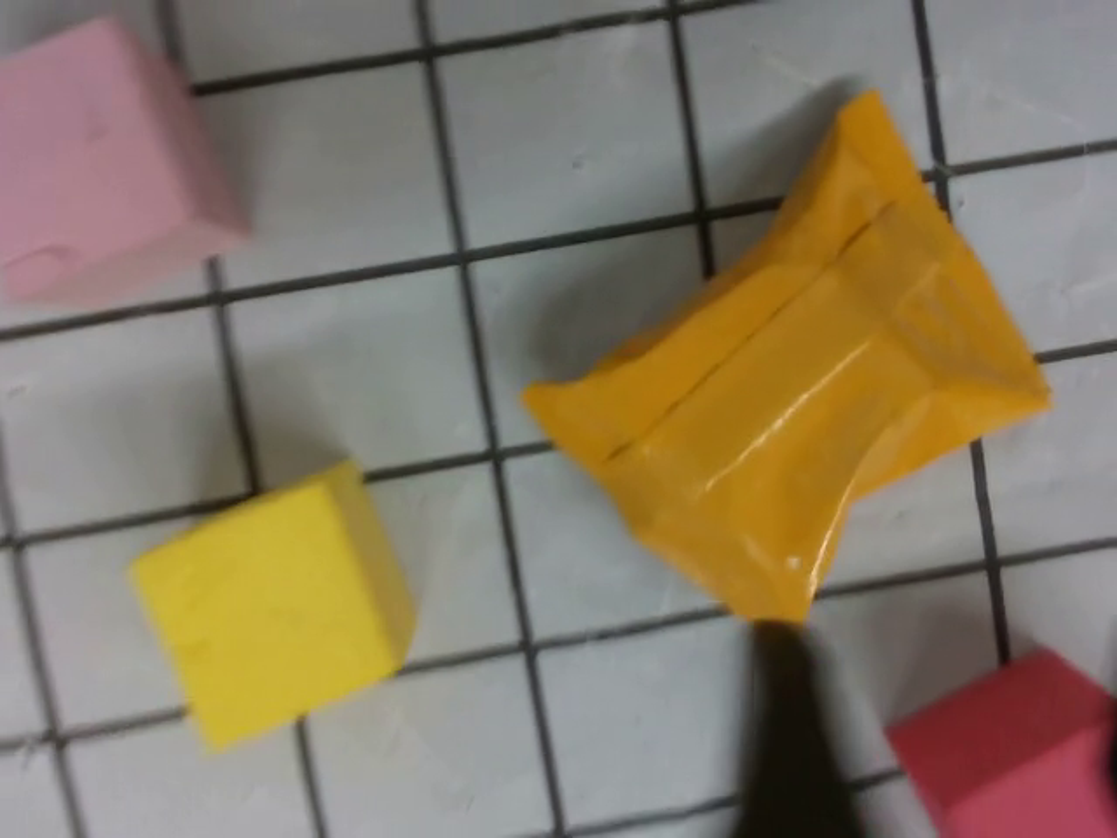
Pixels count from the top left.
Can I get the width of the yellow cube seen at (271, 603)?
approx. 1.8 inches
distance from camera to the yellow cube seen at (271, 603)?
approx. 7.0 inches
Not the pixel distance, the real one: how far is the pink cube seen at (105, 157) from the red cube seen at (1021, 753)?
approx. 7.4 inches
